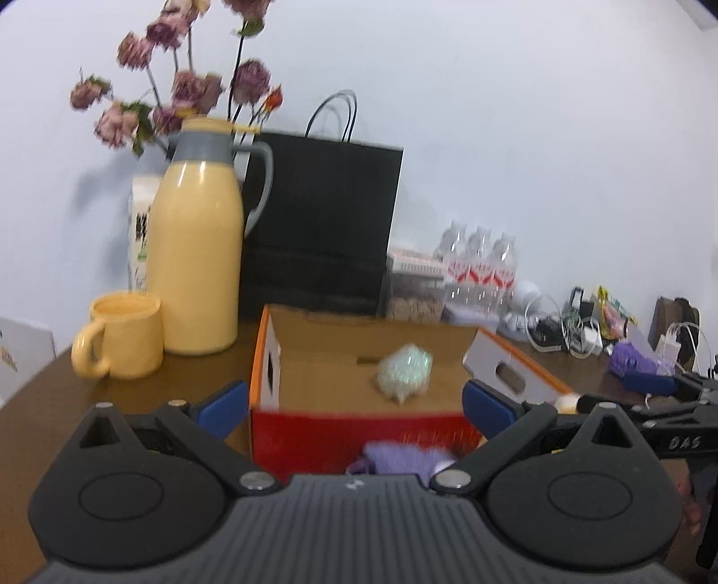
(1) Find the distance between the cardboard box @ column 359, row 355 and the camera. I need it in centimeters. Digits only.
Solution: 48.1
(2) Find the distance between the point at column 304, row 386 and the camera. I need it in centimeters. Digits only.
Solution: 40.0
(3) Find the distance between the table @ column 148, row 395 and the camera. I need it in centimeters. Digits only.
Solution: 30.6
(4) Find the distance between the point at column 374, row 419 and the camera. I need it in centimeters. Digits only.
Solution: 24.2
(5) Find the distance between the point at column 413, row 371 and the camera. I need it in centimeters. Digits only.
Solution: 37.9
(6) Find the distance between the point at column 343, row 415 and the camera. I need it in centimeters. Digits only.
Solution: 23.7
